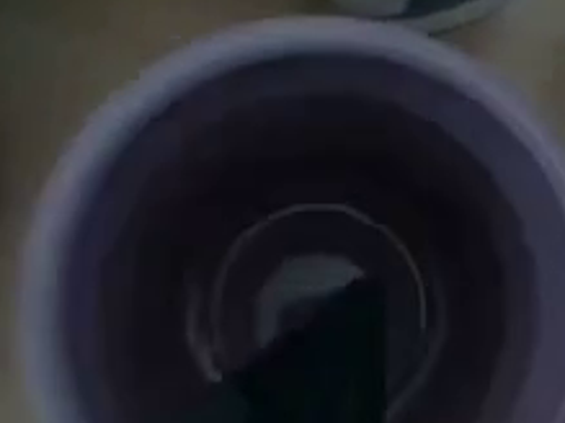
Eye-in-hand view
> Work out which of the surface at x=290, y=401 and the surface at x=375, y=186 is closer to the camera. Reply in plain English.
Going with the surface at x=290, y=401.
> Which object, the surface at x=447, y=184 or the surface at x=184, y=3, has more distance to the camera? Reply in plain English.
Looks like the surface at x=184, y=3.
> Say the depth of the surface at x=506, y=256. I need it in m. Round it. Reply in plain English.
The depth is 0.13 m.
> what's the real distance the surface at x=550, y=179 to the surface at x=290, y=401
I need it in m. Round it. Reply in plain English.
0.06 m or so.
